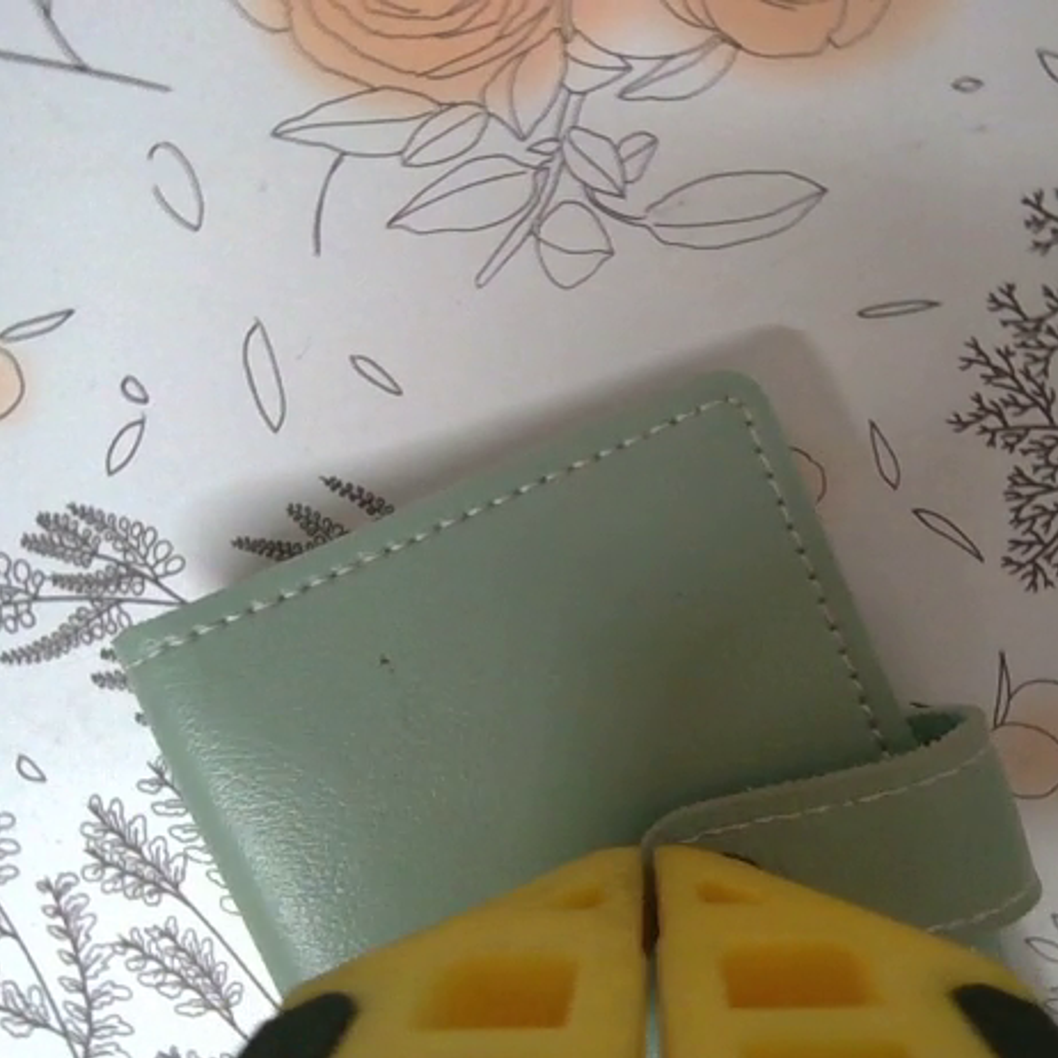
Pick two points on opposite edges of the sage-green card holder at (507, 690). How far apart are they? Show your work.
Actual size ~ 7.5 cm
Edges: (246, 920), (869, 642)
Size in pixels = sqrt((869 - 246)**2 + (920 - 642)**2) = 682 px
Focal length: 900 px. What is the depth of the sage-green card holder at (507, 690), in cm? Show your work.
Depth = focal length * actual size / size in pixels = 900 * 7.5 / 682 = 9.9 cm
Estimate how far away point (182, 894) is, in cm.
11.3
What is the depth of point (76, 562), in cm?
11.0
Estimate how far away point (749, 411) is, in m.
0.097
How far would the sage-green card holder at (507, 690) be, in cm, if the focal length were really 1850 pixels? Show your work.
Depth = focal length * actual size / size in pixels = 1850 * 7.5 / 682 = 20.3 cm
